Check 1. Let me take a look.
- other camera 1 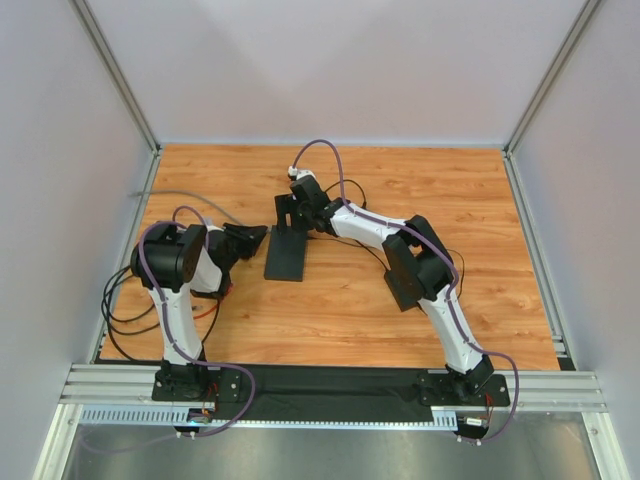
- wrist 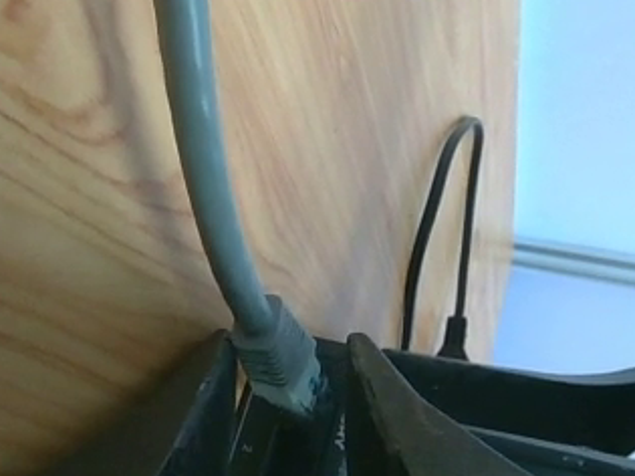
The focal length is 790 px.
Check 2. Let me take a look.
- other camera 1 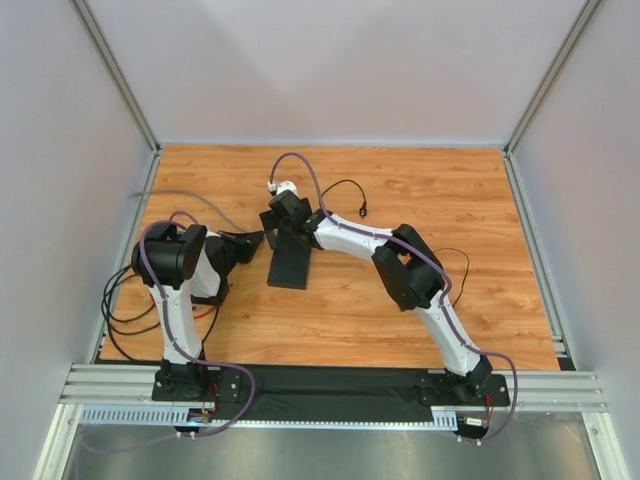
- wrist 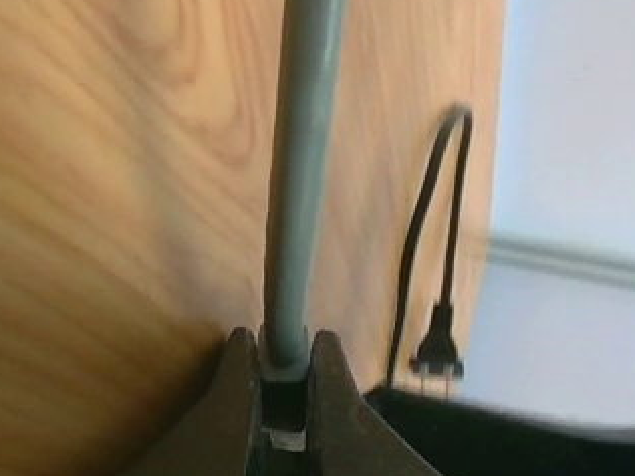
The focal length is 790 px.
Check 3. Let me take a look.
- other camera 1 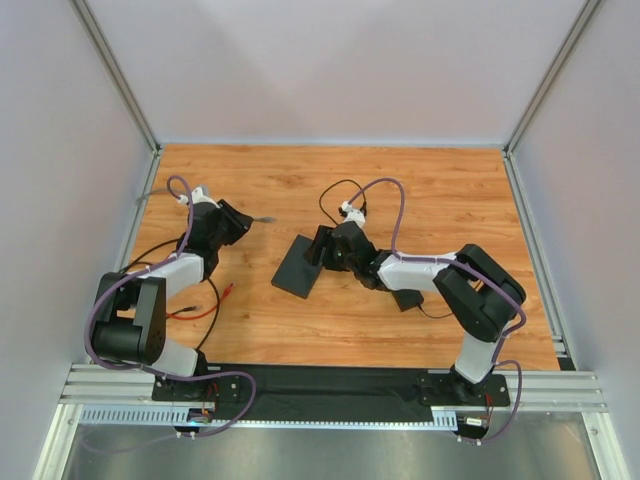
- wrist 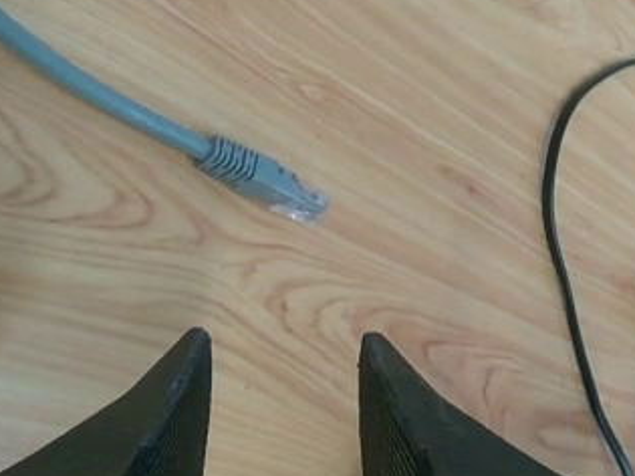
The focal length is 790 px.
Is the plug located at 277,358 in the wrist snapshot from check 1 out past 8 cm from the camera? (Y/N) Y
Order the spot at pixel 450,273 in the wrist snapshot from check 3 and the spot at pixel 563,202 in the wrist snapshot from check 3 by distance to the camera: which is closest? It's the spot at pixel 450,273 in the wrist snapshot from check 3.
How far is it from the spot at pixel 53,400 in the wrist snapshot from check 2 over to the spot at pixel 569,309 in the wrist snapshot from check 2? Around 89.8 cm.
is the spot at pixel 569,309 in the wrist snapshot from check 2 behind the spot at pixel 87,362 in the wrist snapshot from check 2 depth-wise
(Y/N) Y
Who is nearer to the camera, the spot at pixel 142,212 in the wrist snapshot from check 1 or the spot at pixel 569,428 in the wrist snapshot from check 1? It looks like the spot at pixel 142,212 in the wrist snapshot from check 1 is nearer.
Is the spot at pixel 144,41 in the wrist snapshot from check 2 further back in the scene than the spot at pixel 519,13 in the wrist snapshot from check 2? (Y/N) N
